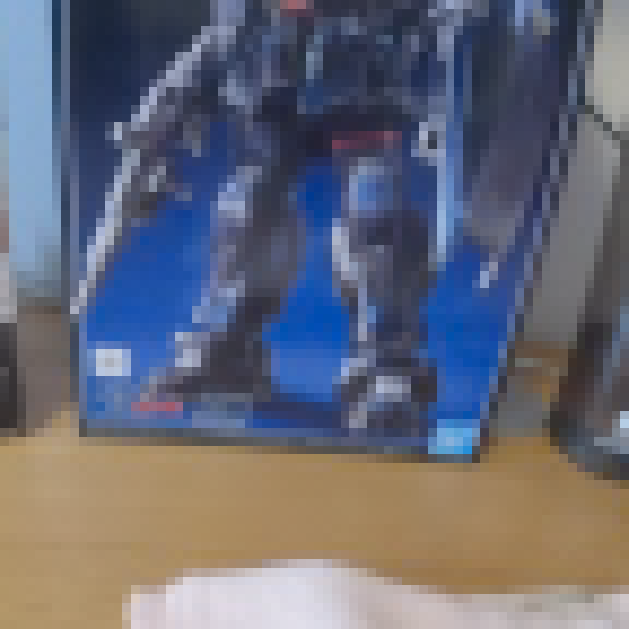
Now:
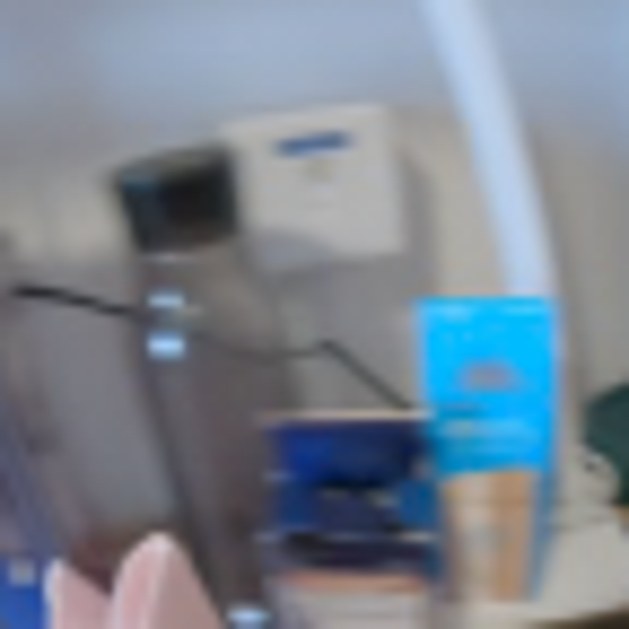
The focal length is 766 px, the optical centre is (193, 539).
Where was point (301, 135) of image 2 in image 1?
out of view
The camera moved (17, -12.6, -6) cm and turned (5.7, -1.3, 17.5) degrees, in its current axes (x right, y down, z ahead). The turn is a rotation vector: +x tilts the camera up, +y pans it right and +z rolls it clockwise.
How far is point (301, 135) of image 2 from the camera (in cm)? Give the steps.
In image 1: out of view, so can't triangulate
Depth by eye ≈ 35.8 cm
